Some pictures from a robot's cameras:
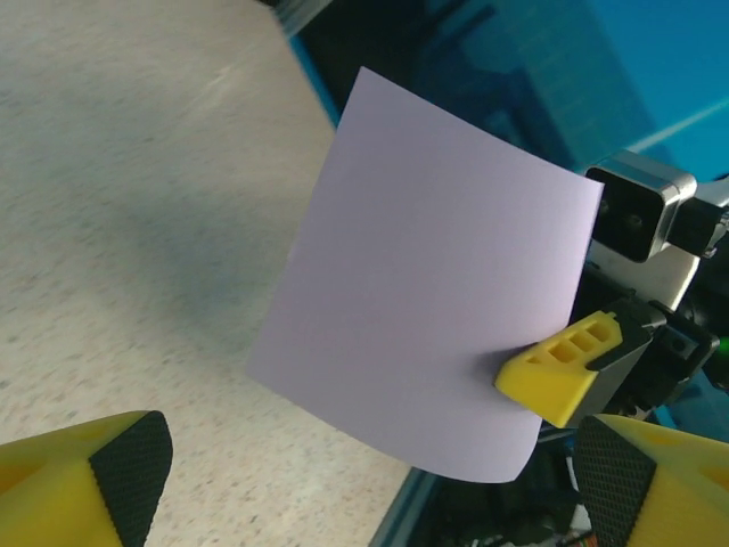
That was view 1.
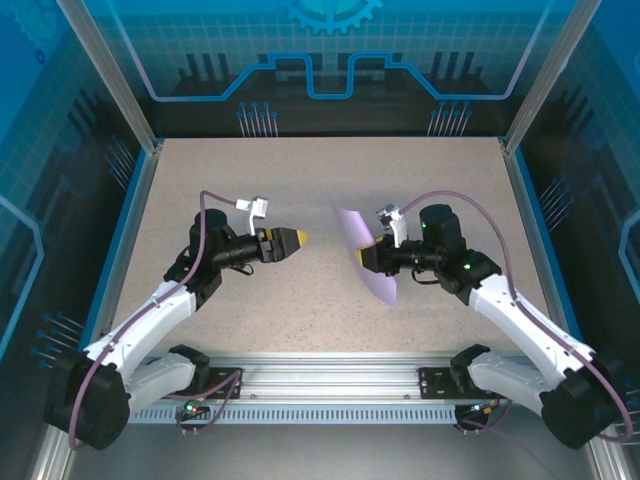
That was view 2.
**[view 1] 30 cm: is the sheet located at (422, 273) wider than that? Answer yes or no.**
No

